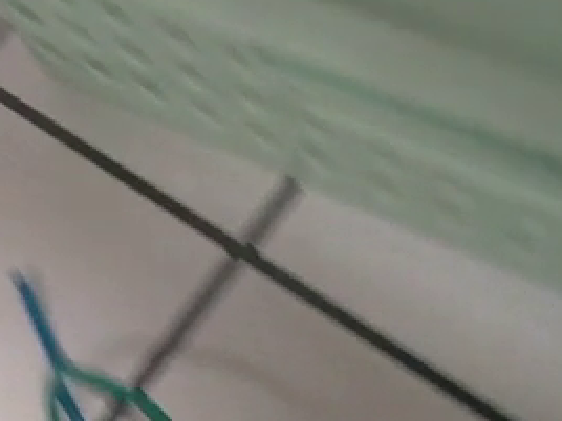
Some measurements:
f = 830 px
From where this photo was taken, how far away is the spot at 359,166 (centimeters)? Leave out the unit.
17.8
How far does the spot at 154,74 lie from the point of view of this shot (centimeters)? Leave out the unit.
18.7
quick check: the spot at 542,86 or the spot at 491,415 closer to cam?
spot at 542,86
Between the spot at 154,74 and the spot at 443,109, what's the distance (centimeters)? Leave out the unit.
8.5
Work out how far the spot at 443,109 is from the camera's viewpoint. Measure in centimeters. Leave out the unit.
12.2
